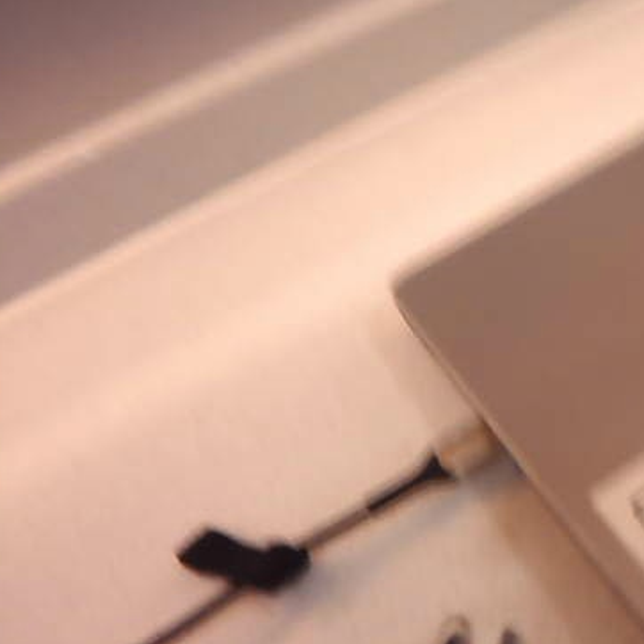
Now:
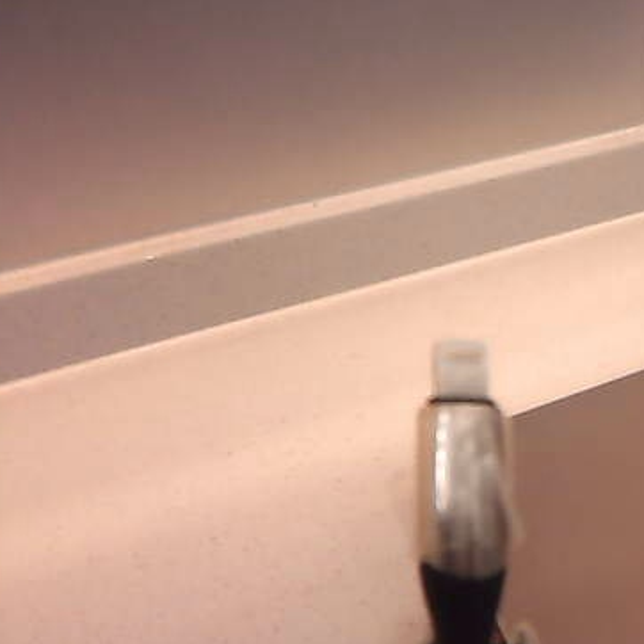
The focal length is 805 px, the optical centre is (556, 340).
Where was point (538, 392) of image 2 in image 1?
[514, 206]
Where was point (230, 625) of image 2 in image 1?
[223, 492]
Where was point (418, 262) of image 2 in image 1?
[370, 109]
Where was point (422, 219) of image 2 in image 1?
[361, 58]
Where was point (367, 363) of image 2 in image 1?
[331, 220]
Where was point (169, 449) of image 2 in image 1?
[141, 343]
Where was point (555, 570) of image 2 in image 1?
[547, 362]
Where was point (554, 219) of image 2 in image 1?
[508, 32]
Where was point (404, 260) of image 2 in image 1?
[354, 110]
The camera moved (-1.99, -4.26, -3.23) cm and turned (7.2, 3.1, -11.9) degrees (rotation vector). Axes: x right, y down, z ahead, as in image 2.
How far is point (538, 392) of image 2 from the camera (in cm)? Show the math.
In image 1: (514, 206)
Lens distortion: small
Without the rotation = (514, 206) rotated by (-7.2, -3.1, 11.9) degrees = (489, 297)
Parallax in y = 297 − 392 = -95 px
Pixels from centre = 297 − 340 = -43 px
Depth = (focal length × move down − pixels from centre × move ahead) ÷ parallax = (805 × (-4.26) − (-43) × (-3.23)) ÷ (-95) = (-3429.3 − 138.89) ÷ (-95) = -3568.19 ÷ (-95) = 37.6 cm
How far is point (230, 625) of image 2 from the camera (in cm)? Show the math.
In image 1: (223, 492)
Lens distortion: small
Without the rotation = (223, 492) rotated by (-7.2, -3.1, 11.9) degrees = (124, 523)
Parallax in x = 124 − 230 = -106 px
Pixels from centre = 124 − 556 = -432 px
Depth = (focal length × move right − pixels from centre × move ahead) ÷ parallax = (805 × (-1.99) − (-432) × (-3.23)) ÷ (-106) = (-1601.95 − 1395.36) ÷ (-106) = -2997.31 ÷ (-106) = 28.3 cm
